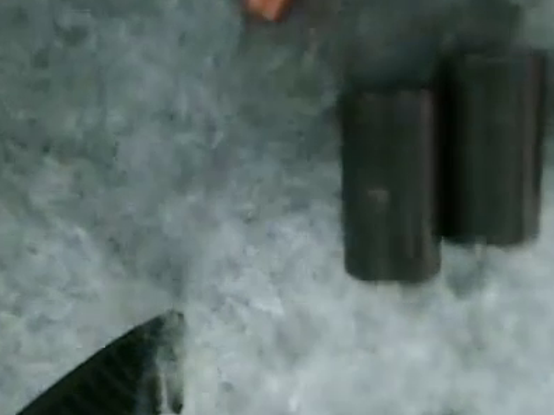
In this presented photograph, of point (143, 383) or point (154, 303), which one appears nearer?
point (143, 383)

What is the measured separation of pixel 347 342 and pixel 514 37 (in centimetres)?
6.9

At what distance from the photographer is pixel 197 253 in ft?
0.414

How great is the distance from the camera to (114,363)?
0.352 feet

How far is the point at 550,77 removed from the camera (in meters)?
0.128

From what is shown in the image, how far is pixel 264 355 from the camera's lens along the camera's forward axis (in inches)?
5.21

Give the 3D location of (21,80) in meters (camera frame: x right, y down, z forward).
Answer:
(-0.048, -0.024, 0.115)

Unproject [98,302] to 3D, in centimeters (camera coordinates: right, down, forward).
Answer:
(-3.6, 1.9, 12.6)

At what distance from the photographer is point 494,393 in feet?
0.459

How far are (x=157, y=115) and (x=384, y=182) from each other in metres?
0.044

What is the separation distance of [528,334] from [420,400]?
0.087ft

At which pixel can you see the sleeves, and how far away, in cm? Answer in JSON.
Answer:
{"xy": [390, 177], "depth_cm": 11.6}

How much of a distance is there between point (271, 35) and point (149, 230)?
1.75 inches

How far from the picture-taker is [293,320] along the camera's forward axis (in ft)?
0.432

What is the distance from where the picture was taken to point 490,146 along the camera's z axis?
11.7 cm

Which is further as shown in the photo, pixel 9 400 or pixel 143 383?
pixel 9 400

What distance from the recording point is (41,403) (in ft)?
0.310
